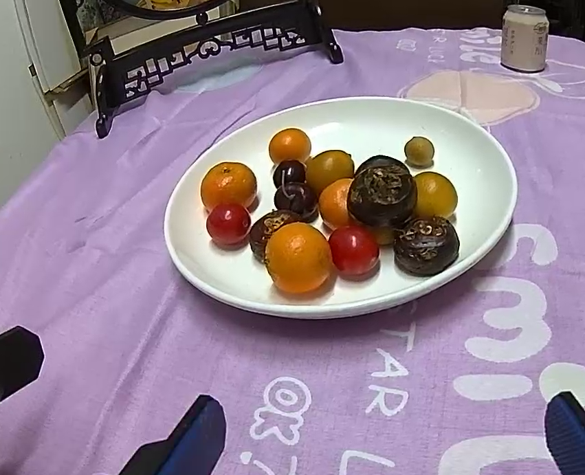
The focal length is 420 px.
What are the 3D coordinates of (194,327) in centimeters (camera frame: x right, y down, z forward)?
(-6.5, 5.6, 26.6)

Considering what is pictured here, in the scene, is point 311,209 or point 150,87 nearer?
point 311,209

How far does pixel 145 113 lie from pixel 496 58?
515 mm

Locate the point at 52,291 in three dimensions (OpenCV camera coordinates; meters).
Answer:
(-0.216, 0.040, 0.329)

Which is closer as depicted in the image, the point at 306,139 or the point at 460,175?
the point at 460,175

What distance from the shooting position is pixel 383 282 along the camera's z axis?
25.0 centimetres

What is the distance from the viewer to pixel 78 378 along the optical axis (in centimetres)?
25.2

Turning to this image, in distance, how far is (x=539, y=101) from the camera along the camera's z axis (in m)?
0.399

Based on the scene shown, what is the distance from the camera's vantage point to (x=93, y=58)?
590 millimetres

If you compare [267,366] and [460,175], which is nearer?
[267,366]

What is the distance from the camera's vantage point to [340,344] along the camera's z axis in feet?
0.762

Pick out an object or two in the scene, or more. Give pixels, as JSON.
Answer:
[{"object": "wide white oval ceramic plate", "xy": [483, 218]}]

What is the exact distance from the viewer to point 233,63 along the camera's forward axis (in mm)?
656

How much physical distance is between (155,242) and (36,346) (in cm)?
22.6

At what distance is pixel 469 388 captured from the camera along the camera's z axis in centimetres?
19.1

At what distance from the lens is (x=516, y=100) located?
407 mm

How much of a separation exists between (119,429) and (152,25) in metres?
1.423

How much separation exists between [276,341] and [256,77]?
483 mm
